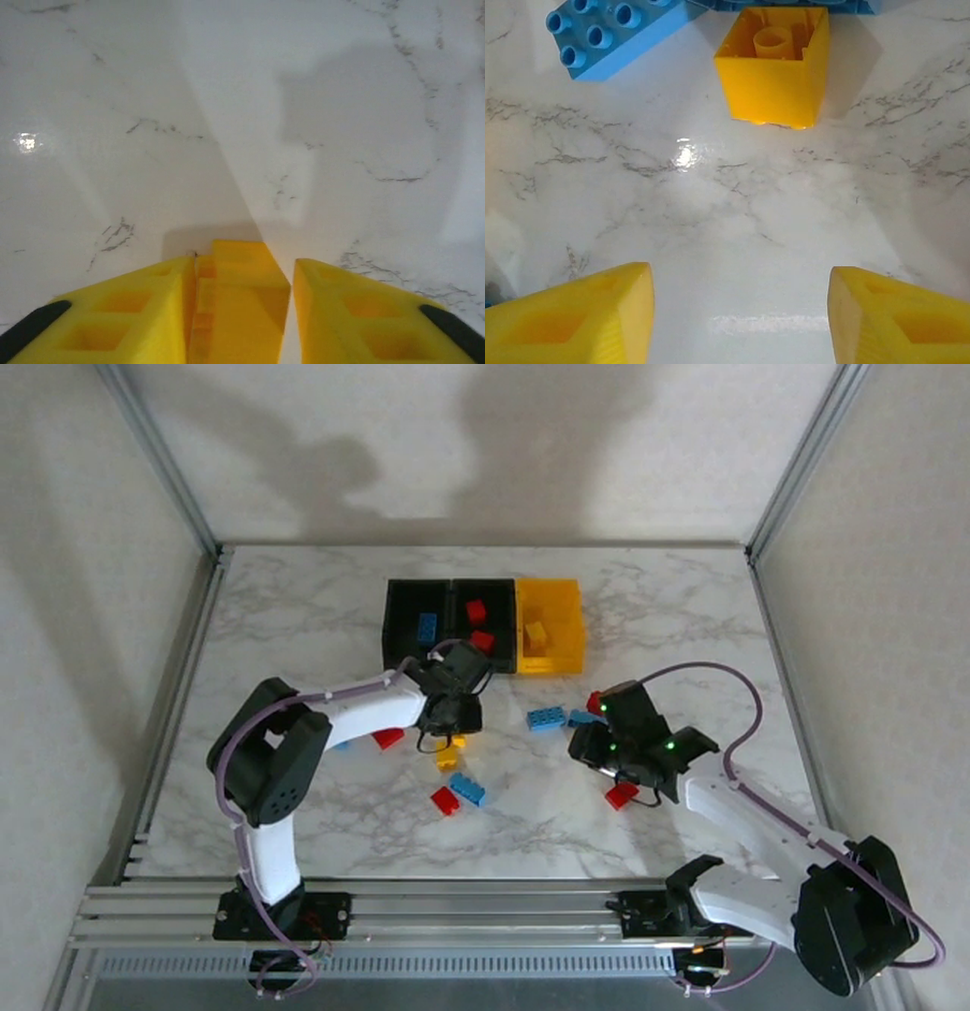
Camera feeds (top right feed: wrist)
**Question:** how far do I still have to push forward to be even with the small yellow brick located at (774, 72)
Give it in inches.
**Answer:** 2.3 inches

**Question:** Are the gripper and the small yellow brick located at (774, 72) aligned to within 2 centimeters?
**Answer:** no

